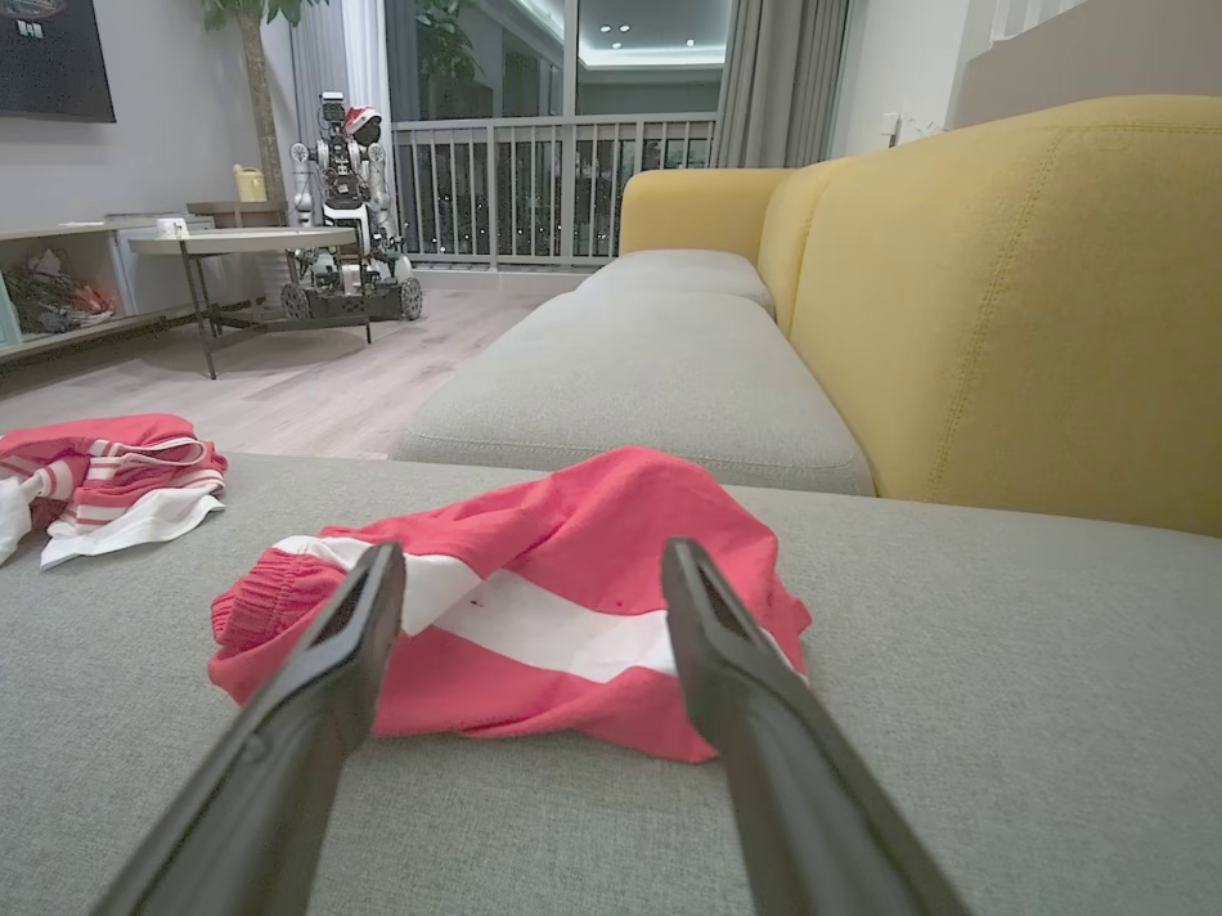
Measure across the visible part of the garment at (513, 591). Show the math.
Actual size ≈ 11.5 cm
Edges: (501, 736), (522, 483)
Size in pixels = √((522 − 501)² + (736 − 483)²) = 254 px
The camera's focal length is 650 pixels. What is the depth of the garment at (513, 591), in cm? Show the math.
Distance from the camera = focal length × actual size ÷ size in pixels = 650 × 11.5 ÷ 254 = 29.4 cm
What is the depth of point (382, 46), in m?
3.56
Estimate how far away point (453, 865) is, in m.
0.23
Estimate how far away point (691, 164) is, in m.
3.40
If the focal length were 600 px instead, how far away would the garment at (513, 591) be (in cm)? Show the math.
Distance from the camera = focal length × actual size ÷ size in pixels = 600 × 11.5 ÷ 254 = 27.2 cm
